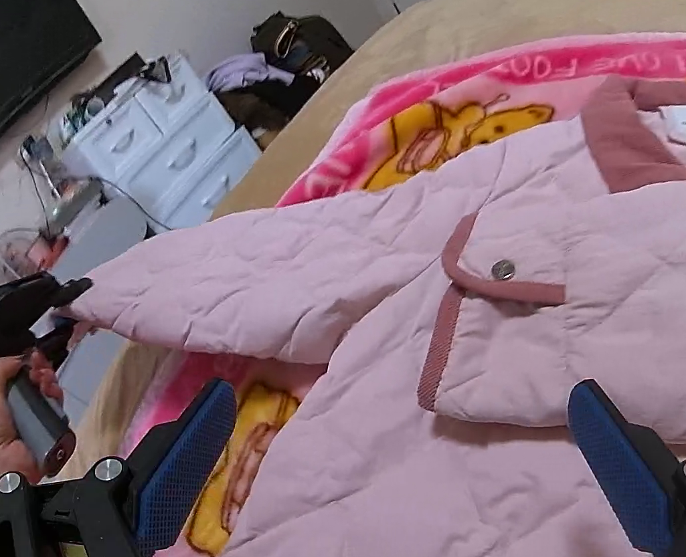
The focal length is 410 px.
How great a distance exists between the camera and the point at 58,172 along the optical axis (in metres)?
1.220

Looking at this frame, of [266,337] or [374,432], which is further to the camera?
[266,337]

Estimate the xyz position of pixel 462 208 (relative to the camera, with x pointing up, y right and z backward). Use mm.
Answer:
(57, 96, -320)

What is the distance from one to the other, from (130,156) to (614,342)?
1.440 m

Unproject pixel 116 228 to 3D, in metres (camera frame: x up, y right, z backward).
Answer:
(0.151, -0.725, -1.154)

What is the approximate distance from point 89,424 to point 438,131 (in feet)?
2.216

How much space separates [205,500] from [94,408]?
15.53 inches

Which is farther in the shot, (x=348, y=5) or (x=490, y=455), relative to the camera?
(x=348, y=5)

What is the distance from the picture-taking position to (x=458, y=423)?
0.703ft

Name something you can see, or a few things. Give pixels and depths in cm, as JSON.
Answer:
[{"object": "pink cartoon blanket", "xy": [472, 97], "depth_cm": 46.6}, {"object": "pink quilted jacket", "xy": [640, 311], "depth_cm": 15.8}]

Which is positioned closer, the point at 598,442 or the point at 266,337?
the point at 598,442

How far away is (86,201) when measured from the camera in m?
1.182

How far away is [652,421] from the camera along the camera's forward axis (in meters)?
0.134

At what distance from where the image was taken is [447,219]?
32.0 cm

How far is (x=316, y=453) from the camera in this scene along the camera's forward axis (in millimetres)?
245

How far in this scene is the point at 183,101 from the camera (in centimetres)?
135.6

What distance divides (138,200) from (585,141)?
132.7 centimetres

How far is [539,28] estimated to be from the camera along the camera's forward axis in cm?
60.1
